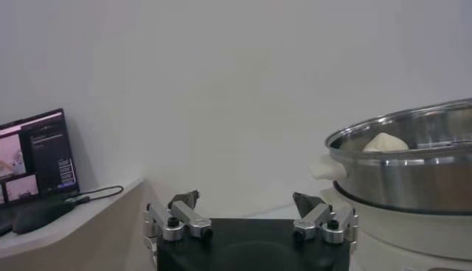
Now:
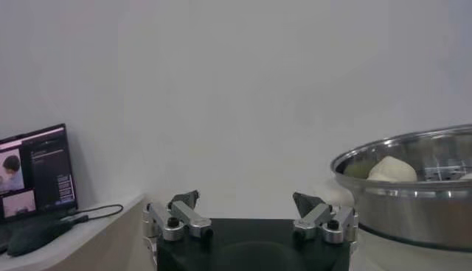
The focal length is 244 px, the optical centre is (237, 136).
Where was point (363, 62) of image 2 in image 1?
[360, 42]
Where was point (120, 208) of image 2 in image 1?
[120, 188]
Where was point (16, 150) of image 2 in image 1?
[16, 135]
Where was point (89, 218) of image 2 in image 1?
[90, 199]
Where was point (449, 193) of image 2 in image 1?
[437, 160]
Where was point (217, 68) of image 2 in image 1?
[213, 50]
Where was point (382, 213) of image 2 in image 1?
[373, 183]
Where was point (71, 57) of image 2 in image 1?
[66, 40]
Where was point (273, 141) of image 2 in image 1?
[271, 122]
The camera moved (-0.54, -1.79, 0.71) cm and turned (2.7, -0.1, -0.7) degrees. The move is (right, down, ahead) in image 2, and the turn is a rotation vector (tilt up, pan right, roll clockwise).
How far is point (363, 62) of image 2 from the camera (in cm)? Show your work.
In image 1: (360, 42)
Lens distortion: small
Without the rotation = (360, 42) rotated by (-2.7, 0.1, 0.7) degrees = (360, 56)
Shift in y = 56 - 62 = -6 px, too small to triangulate
Depth by eye ~ 65.6 cm
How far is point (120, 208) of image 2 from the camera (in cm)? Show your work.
In image 1: (120, 188)
Lens distortion: small
Without the rotation = (120, 188) rotated by (-2.7, 0.1, 0.7) degrees = (119, 199)
Shift in y = 199 - 208 = -9 px, too small to triangulate
Depth by eye ~ 58.4 cm
